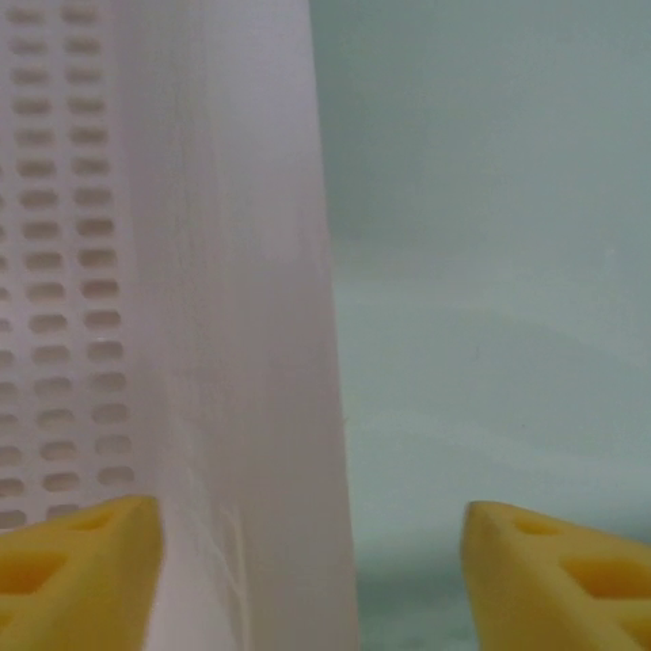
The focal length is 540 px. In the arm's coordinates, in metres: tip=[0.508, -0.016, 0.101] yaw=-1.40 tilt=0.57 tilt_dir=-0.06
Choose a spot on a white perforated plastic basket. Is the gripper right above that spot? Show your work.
White perforated plastic basket: pixel (107, 304)
Spot straight below the gripper: (277, 462)
Offset right in the picture ≈ -0.052 m
Offset up in the picture ≈ 0.047 m
Picture right, in the arm's axes = (cos(yaw), sin(yaw)) = (cos(-1.40), sin(-1.40)) = (0.170, -0.985)
Picture up, in the arm's axes = (-sin(yaw), cos(yaw)) = (0.985, 0.170)
Move = offset right × picture right + offset up × picture up = -0.052 × (0.170, -0.985) + 0.047 × (0.985, 0.170) = (0.037, 0.059) m
Goal = tip + move = (0.508, -0.016) + (0.037, 0.059) = (0.545, 0.043) m
Length of the move = √(0.037² + 0.059²) = 0.070 m
Lined up (within 0.02 m)? 0.070 ≥ 0.02, so no
